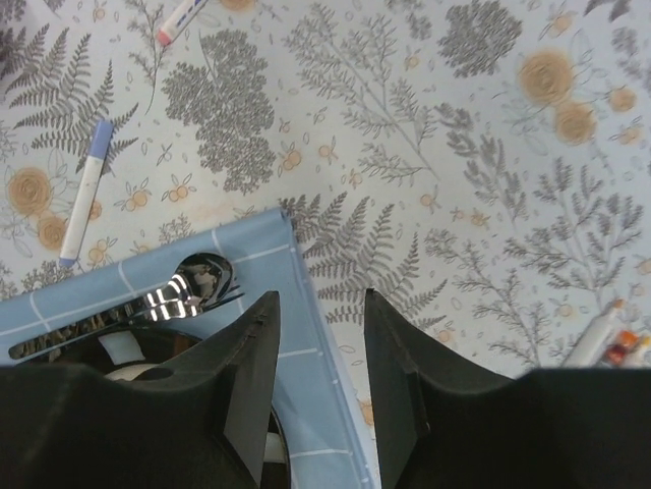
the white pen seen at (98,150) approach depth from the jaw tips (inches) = 7
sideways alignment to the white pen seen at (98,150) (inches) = left 7
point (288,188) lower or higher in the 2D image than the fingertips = higher
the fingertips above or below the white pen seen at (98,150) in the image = below
